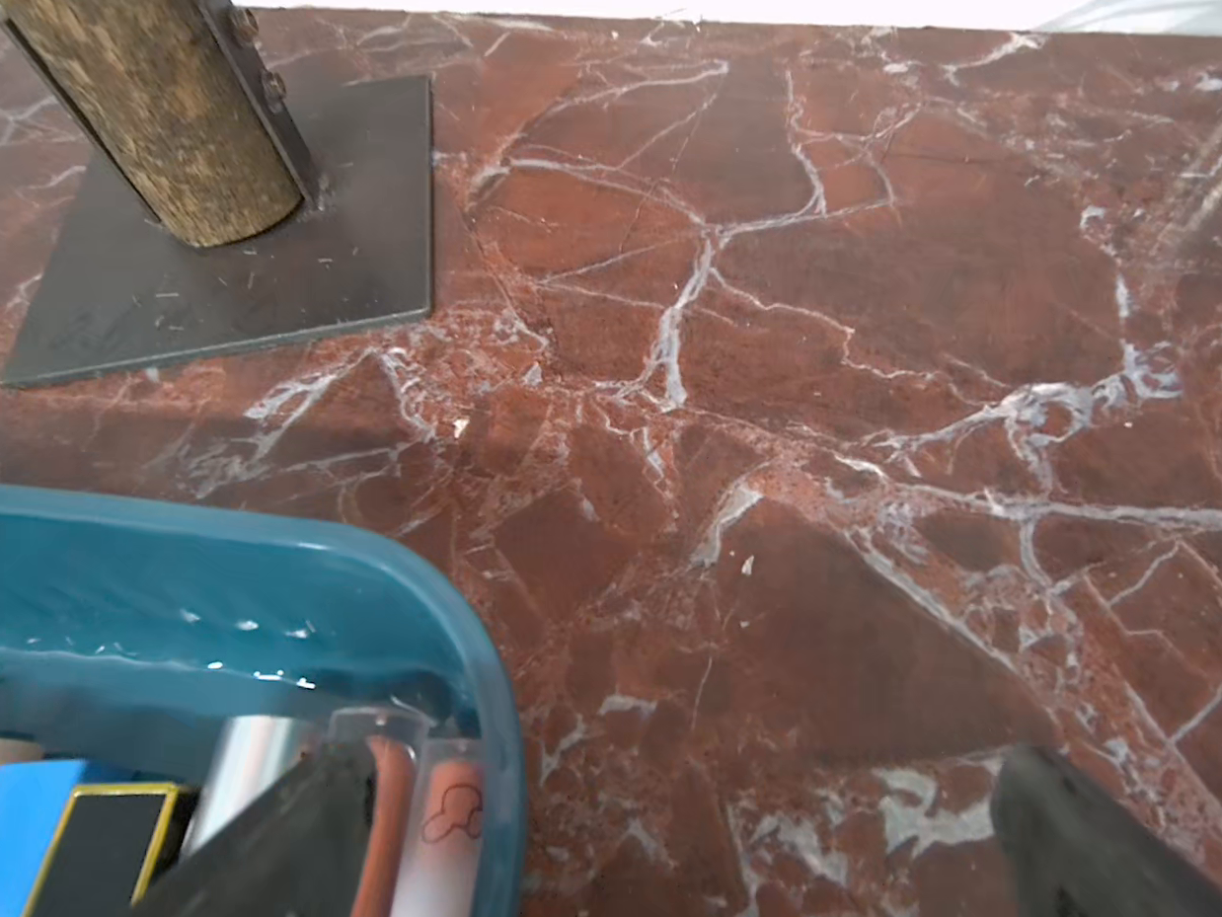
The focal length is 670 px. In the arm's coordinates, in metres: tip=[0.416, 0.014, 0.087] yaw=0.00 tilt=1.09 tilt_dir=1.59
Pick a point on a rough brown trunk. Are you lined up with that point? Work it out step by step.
Rough brown trunk: at (92, 2)
Going straight down, the gripper lands at: (689, 825)
Gap right in the picture: about -0.168 m
Gap up in the picture: about 0.176 m
Picture right, in the arm's axes = (cos(yaw), sin(yaw)) = (cos(0.00), sin(0.00)) = (1.000, 0.000)
Picture up, in the arm's axes = (-sin(yaw), cos(yaw)) = (0.000, 1.000)
Move = gap right * picture right + gap up * picture up = -0.168 * (1.000, 0.000) + 0.176 * (0.000, 1.000) = (-0.168, 0.176) m
New position = tip + move = (0.416, 0.014) + (-0.168, 0.176) = (0.248, 0.190) m
Distance to move = sqrt((-0.168)^2 + 0.176^2) = 0.243 m
Lined up (within 0.02 m)? 0.243 >= 0.02, so no
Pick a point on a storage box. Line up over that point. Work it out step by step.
Storage box: at (111, 594)
Going straight down, the gripper lands at: (689, 825)
Gap right in the picture: about -0.138 m
Gap up in the picture: about 0.040 m
Picture right, in the arm's axes = (cos(yaw), sin(yaw)) = (cos(0.00), sin(0.00)) = (1.000, 0.000)
Picture up, in the arm's axes = (-sin(yaw), cos(yaw)) = (0.000, 1.000)
Move = gap right * picture right + gap up * picture up = -0.138 * (1.000, 0.000) + 0.040 * (0.000, 1.000) = (-0.138, 0.040) m
New position = tip + move = (0.416, 0.014) + (-0.138, 0.040) = (0.278, 0.054) m
Distance to move = sqrt((-0.138)^2 + 0.040^2) = 0.144 m
Lined up before the move (within 0.02 m)? 0.144 >= 0.02, so no
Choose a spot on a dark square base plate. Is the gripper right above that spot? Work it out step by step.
Dark square base plate: at (329, 239)
Going straight down, the gripper lands at: (689, 825)
Gap right in the picture: about -0.142 m
Gap up in the picture: about 0.182 m
Picture right, in the arm's axes = (cos(yaw), sin(yaw)) = (cos(0.00), sin(0.00)) = (1.000, 0.000)
Picture up, in the arm's axes = (-sin(yaw), cos(yaw)) = (0.000, 1.000)
Move = gap right * picture right + gap up * picture up = -0.142 * (1.000, 0.000) + 0.182 * (0.000, 1.000) = (-0.142, 0.182) m
New position = tip + move = (0.416, 0.014) + (-0.142, 0.182) = (0.274, 0.196) m
Distance to move = sqrt((-0.142)^2 + 0.182^2) = 0.231 m
Lined up (within 0.02 m)? 0.231 >= 0.02, so no
